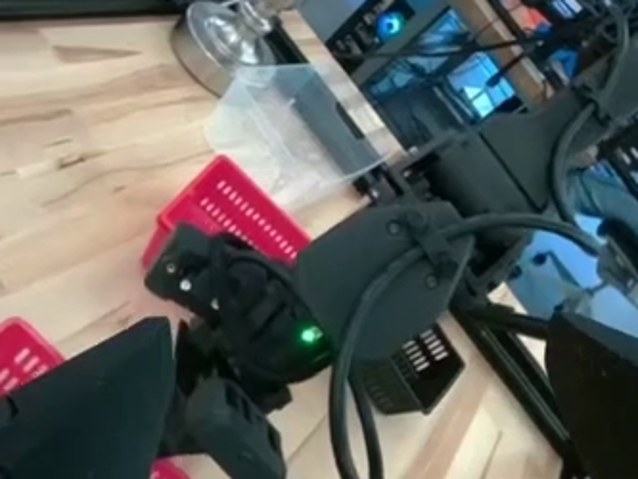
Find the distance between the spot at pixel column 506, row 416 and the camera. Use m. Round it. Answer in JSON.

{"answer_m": 0.76}

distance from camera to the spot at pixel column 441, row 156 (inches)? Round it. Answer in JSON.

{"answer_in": 13}

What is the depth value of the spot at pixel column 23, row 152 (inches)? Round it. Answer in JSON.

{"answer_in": 19}

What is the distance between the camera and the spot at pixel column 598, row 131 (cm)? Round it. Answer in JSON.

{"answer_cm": 36}

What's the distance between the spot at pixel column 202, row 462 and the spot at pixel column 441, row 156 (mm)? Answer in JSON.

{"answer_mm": 277}

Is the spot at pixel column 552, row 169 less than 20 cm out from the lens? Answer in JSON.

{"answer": false}

